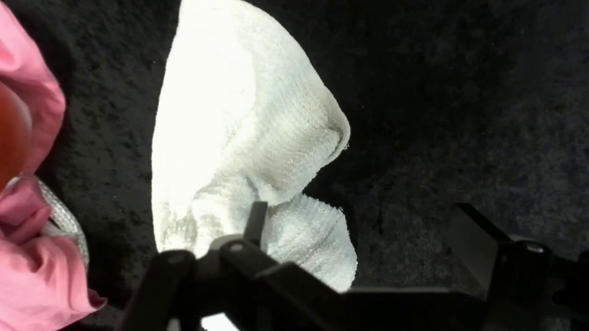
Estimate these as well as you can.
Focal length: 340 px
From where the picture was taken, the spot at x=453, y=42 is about 22.8 cm away.
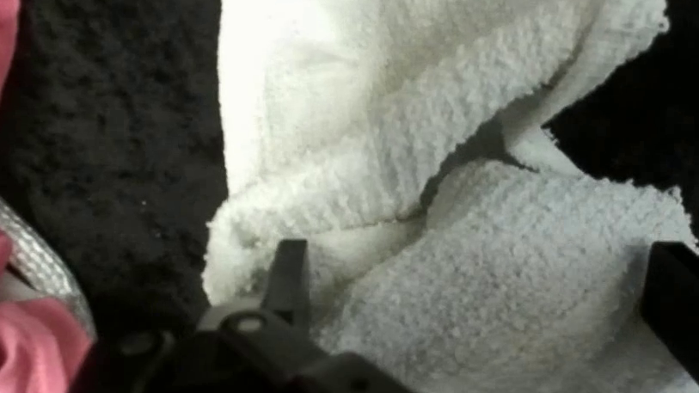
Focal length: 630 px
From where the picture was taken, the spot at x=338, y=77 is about 17.6 cm away.
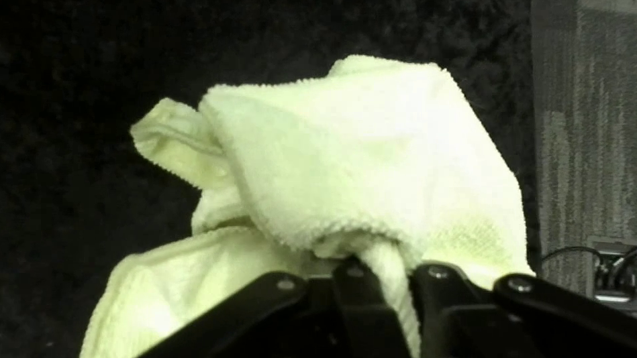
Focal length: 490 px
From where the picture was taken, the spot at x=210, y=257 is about 15.4 cm away.
